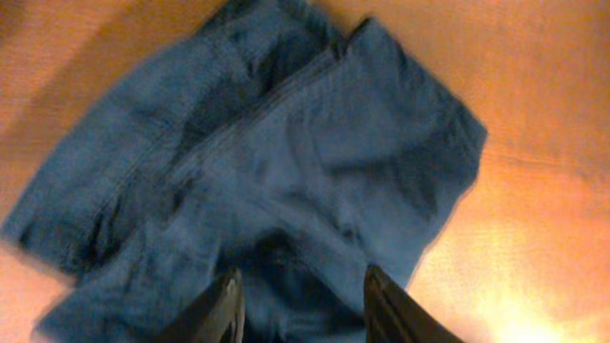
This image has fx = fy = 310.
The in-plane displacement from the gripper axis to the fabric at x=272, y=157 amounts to 2.7 centimetres left and 2.8 centimetres down.
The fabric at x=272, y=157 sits 16.4 centimetres from the gripper's fingertips.
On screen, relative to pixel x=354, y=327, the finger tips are higher.
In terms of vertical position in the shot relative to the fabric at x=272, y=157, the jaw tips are further down.
